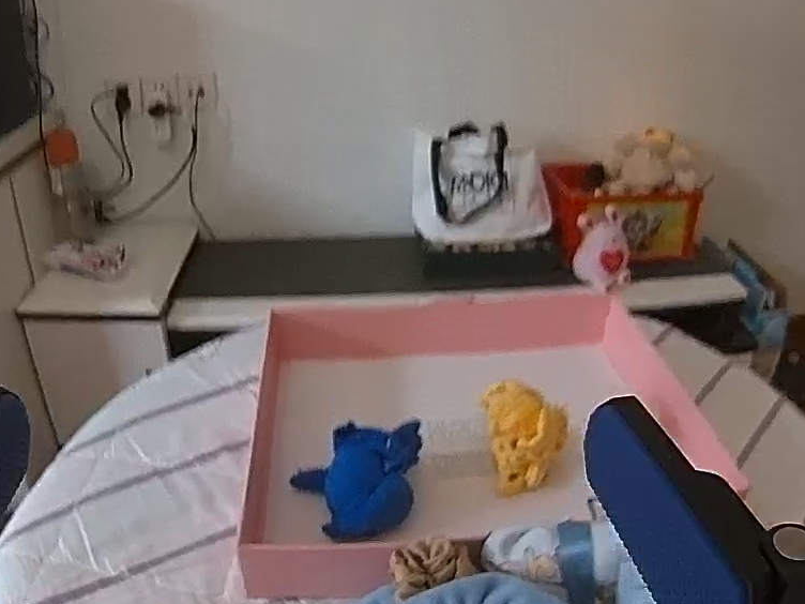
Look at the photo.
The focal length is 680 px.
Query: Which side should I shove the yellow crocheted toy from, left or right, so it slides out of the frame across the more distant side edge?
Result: right
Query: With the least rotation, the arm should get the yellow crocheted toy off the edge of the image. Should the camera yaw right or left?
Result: left
